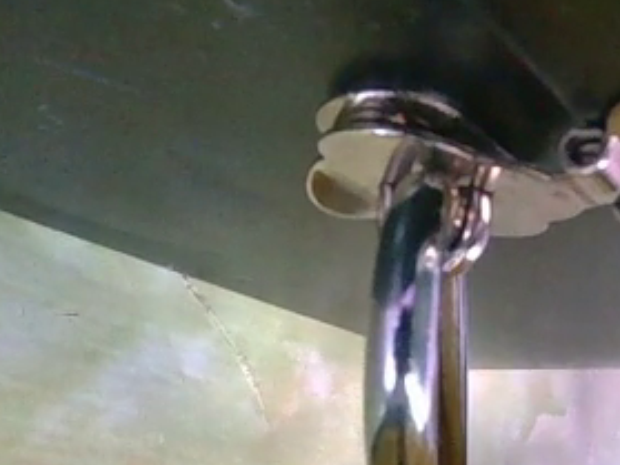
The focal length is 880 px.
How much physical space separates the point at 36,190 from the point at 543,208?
0.171 ft

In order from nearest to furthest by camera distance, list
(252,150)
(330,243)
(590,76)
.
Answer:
1. (590,76)
2. (252,150)
3. (330,243)

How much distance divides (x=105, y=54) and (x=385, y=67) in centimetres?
2.0

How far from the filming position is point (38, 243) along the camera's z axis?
107 mm

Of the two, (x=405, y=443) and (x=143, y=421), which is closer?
(x=405, y=443)

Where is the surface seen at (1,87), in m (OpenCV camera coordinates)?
(-0.023, -0.011, 0.070)

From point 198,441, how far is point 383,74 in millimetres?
79

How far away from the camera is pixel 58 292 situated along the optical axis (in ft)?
0.357

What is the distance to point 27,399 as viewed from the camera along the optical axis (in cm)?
10.5

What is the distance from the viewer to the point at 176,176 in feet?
0.280

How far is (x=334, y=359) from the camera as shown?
151 millimetres

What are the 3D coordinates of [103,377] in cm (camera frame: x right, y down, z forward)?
(-2.5, 1.8, 11.3)

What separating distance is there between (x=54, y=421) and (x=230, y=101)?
0.183 feet

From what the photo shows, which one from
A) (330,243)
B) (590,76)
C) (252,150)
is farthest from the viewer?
(330,243)

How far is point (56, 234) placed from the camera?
0.108 metres

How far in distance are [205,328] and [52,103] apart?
0.200 feet

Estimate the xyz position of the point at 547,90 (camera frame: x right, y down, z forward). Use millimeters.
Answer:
(16, -10, 58)

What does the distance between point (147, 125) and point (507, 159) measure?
0.030 metres

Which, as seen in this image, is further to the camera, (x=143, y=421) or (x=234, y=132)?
(x=143, y=421)

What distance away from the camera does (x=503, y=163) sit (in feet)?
0.218

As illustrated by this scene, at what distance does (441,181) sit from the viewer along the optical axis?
6.6cm

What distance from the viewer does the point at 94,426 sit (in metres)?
0.111
